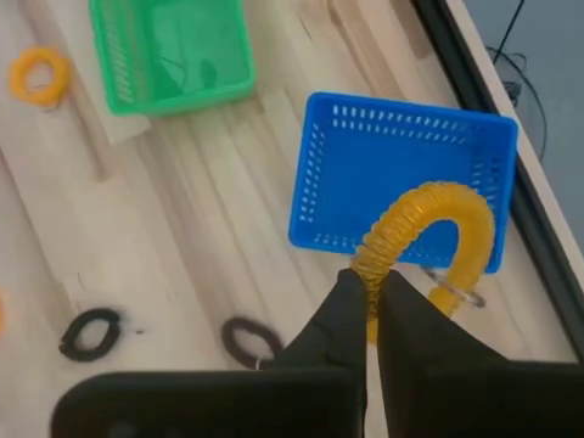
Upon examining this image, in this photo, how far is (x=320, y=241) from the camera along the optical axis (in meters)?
0.295

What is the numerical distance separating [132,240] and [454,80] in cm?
31.1

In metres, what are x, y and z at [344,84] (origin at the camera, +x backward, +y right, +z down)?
(-0.341, 0.047, -0.117)

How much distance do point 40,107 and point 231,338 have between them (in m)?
0.269

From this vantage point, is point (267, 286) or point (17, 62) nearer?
point (267, 286)

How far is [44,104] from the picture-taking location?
37.3cm

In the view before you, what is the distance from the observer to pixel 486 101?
31.2 cm

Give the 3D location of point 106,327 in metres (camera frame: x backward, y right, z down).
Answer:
(-0.357, -0.161, 0.095)

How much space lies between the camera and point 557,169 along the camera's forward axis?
110.8 cm

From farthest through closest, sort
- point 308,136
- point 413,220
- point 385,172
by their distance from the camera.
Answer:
point 385,172
point 308,136
point 413,220

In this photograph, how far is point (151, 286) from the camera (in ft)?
1.167

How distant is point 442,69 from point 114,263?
33.2 cm

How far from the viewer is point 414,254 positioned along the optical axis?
0.281 metres

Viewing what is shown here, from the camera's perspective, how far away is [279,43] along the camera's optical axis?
1.146 ft

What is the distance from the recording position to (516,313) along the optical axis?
0.317 meters

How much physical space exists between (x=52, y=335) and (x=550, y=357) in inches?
17.05

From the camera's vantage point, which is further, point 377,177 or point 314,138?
point 377,177

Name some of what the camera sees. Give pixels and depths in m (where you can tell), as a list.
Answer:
- blue basket (343, 158): 0.336 m
- orange spring keychain (430, 231)
